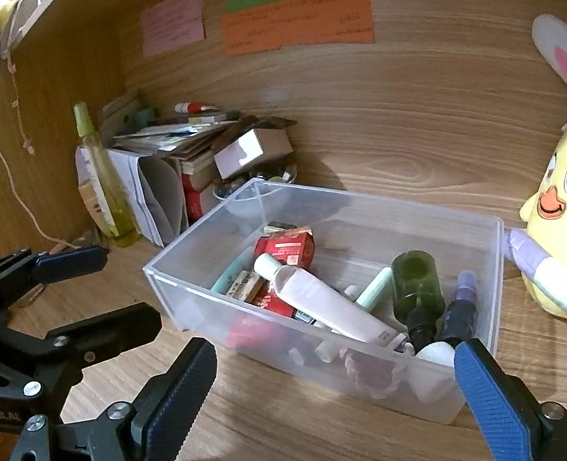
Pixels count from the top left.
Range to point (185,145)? The camera is 37.0 centimetres from point (185,145).
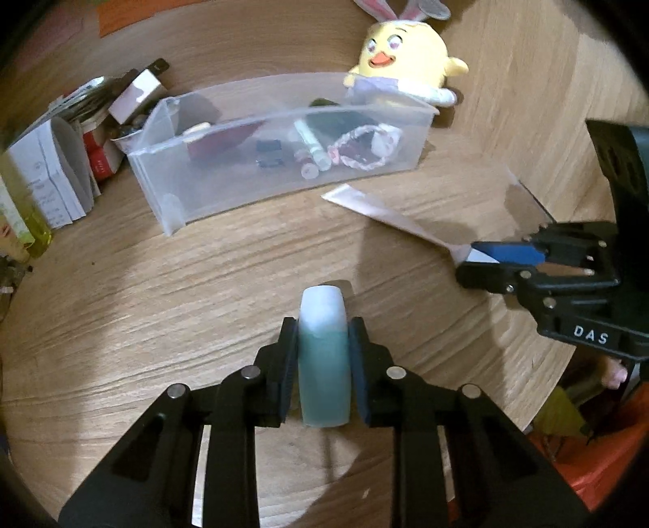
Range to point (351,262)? The camera is 16.5 centimetres from point (351,262).
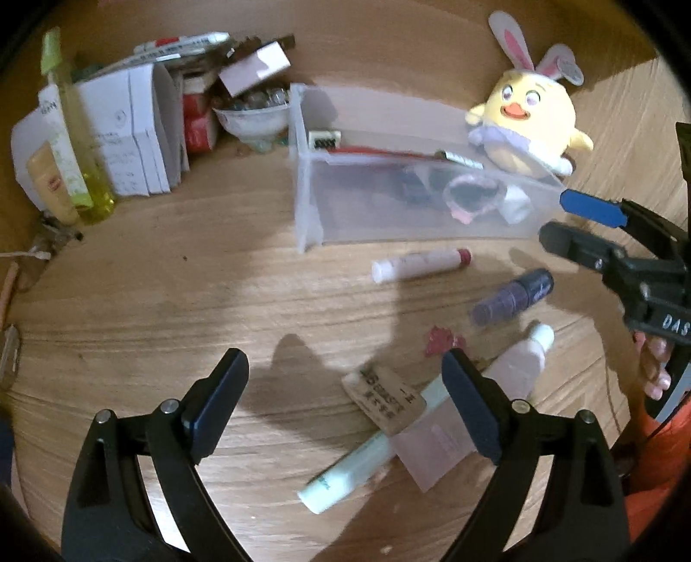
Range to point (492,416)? The camera is 6.2 centimetres from point (492,416).
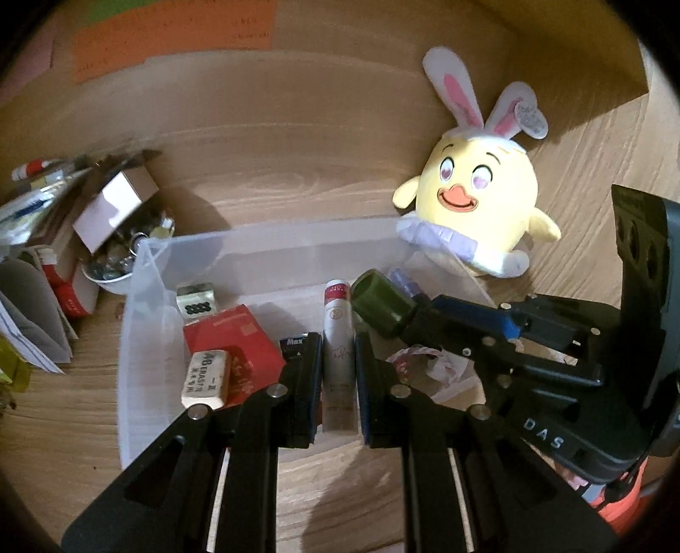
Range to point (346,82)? The camera is 21.7 centimetres from point (346,82).
